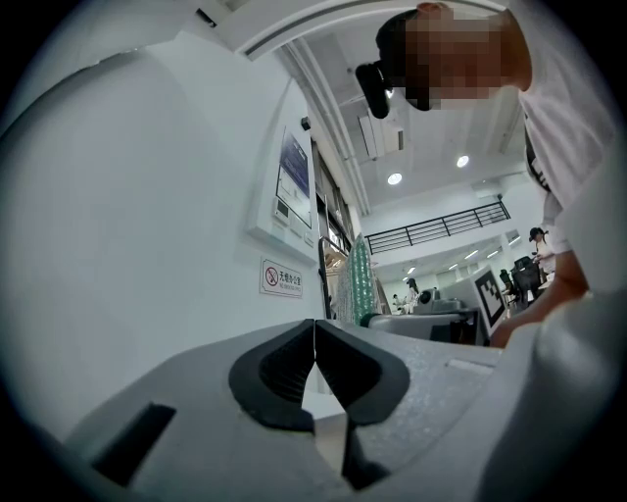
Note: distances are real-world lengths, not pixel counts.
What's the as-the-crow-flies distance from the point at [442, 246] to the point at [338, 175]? About 15.1 feet.
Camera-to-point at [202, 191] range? About 1.0 feet.
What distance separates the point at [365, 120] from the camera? About 10.2 feet.
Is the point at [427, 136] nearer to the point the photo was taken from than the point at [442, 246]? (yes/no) Yes.
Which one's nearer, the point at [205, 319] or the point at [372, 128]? The point at [205, 319].
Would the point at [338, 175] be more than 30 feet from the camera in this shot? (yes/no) No.
